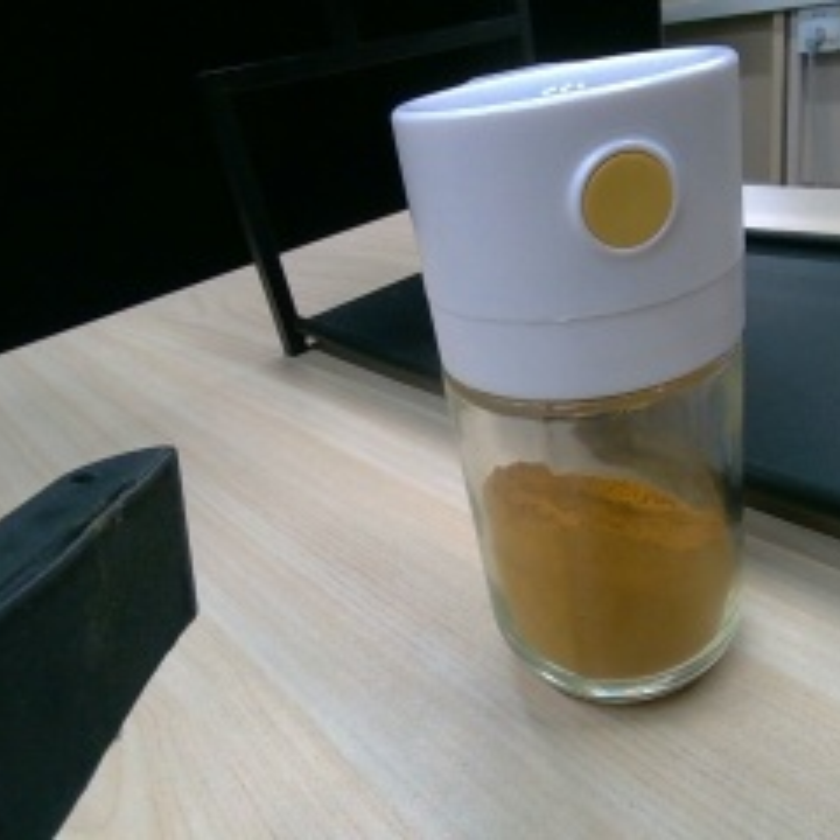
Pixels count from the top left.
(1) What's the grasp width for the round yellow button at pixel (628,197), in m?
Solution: approximately 0.014 m
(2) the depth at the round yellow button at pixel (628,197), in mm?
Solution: approximately 113 mm
